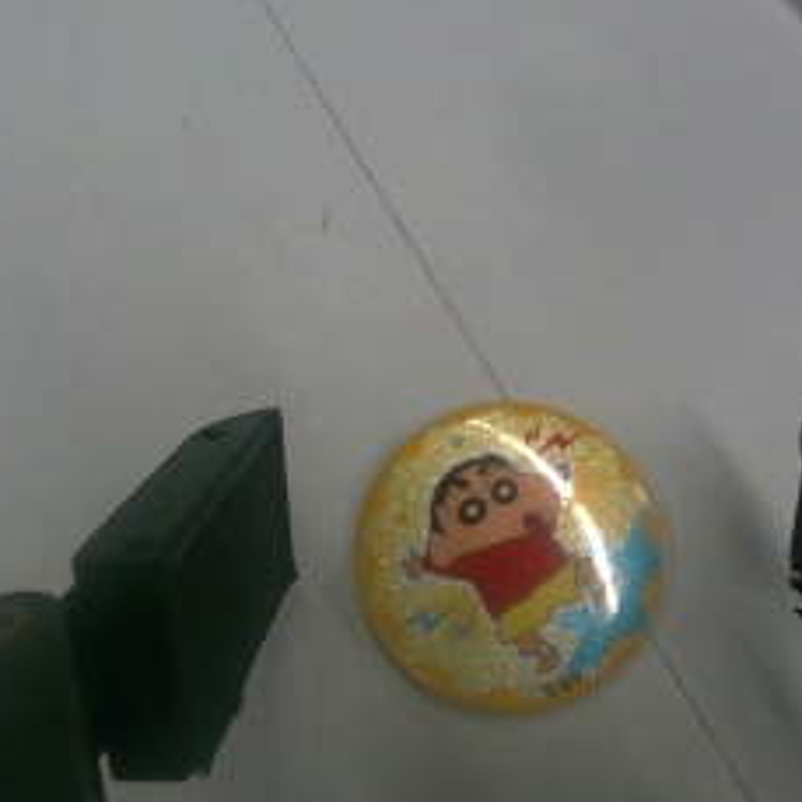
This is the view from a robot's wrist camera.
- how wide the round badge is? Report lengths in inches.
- about 1.7 inches
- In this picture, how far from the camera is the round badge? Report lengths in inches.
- about 4.3 inches
